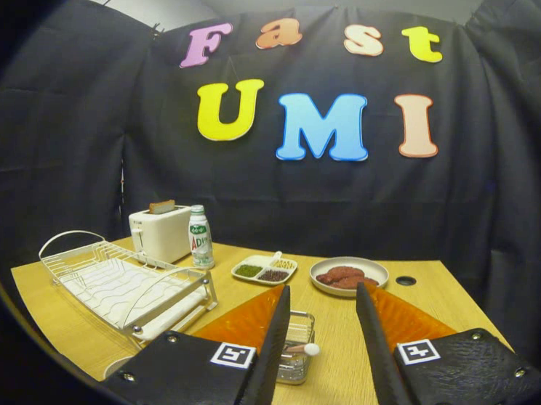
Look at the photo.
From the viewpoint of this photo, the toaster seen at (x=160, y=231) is 23 in away.
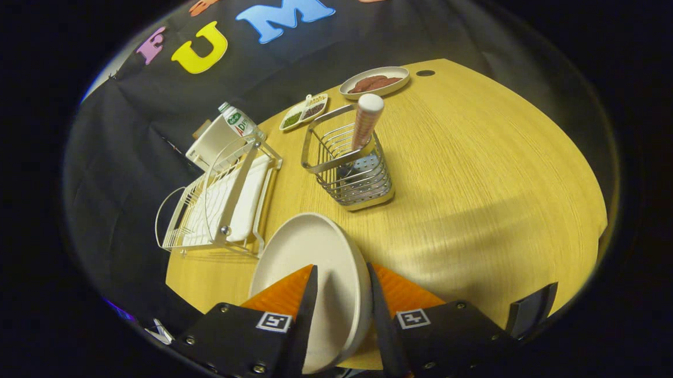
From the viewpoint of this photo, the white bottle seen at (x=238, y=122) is 18 in away.
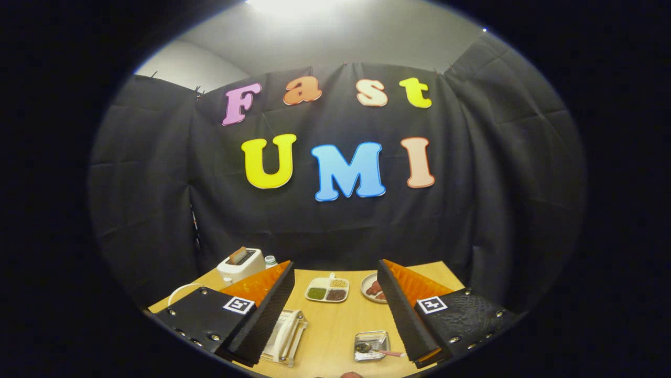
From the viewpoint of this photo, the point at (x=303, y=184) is 32 in away.
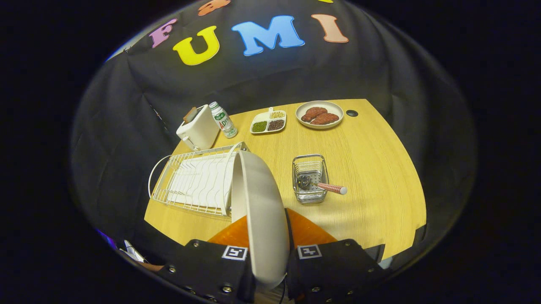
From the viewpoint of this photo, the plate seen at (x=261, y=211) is 3 in away.
